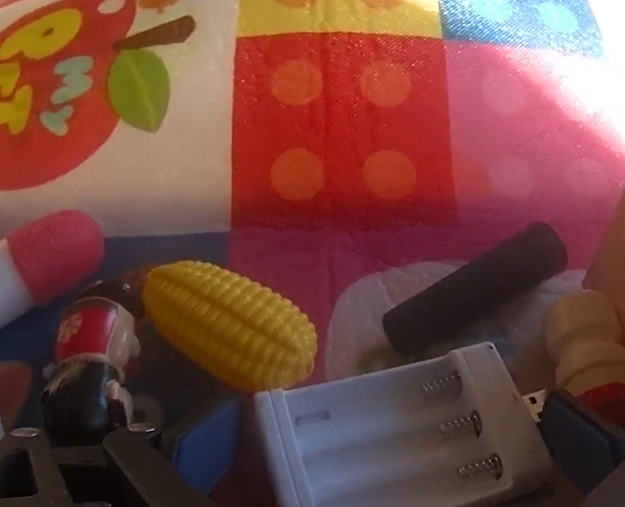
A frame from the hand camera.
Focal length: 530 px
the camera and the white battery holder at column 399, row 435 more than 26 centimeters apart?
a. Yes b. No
b

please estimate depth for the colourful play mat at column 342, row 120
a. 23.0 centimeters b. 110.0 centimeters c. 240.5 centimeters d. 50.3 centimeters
a

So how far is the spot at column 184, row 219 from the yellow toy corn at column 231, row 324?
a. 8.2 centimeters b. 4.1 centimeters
a

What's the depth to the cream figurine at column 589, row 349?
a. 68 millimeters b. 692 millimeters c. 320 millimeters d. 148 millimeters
d

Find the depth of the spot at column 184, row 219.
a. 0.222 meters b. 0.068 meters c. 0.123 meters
a

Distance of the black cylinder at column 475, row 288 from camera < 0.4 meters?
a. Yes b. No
a

